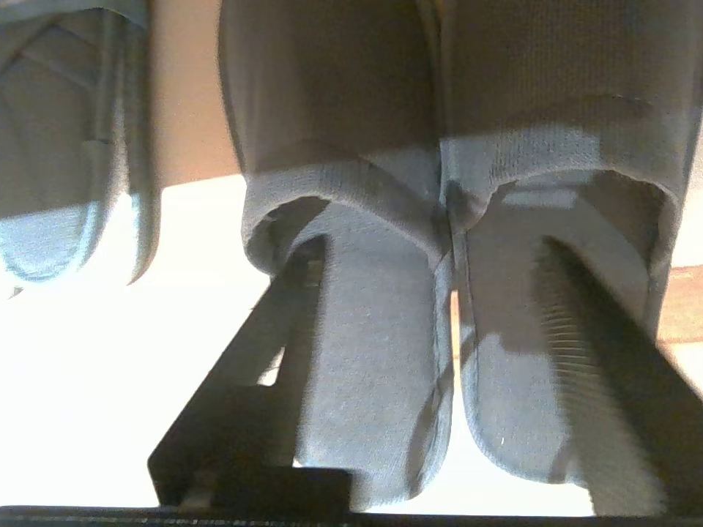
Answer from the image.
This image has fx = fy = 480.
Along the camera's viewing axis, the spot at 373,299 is 23 centimeters out.
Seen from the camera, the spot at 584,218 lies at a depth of 20 centimeters.
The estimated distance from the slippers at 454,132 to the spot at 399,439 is 15 centimeters.
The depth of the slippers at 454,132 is 21 centimeters.
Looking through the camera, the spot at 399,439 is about 23 centimeters away.
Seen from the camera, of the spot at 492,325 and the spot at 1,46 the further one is the spot at 1,46.
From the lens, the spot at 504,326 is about 21 centimeters away.
